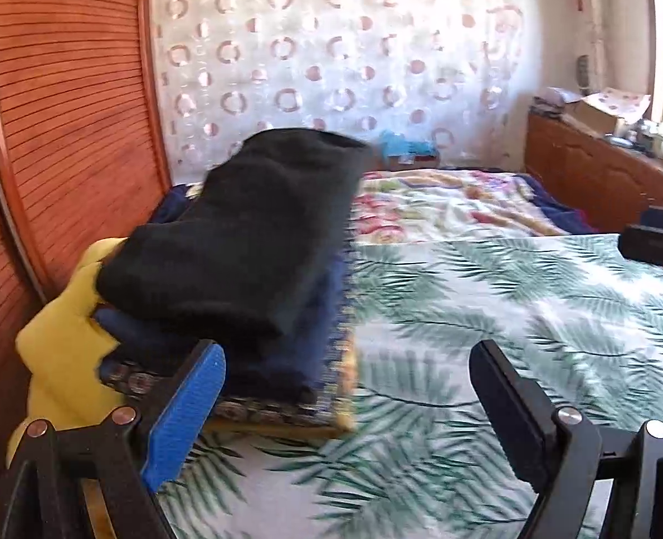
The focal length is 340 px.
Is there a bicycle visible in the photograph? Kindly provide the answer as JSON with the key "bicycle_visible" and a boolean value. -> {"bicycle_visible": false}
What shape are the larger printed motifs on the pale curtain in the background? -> The larger printed motifs are round rings.
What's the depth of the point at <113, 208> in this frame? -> around 76.1 centimeters
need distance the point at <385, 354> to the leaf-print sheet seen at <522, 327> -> around 14.9 centimeters
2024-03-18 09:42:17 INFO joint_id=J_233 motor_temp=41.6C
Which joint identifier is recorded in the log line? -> J_233
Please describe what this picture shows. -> The picture shows a stack of folded fabrics with a black one on top, resting on a leaf-patterned sheet between the jaws of a gripper, with a patterned curtain and wooden furniture in the background.
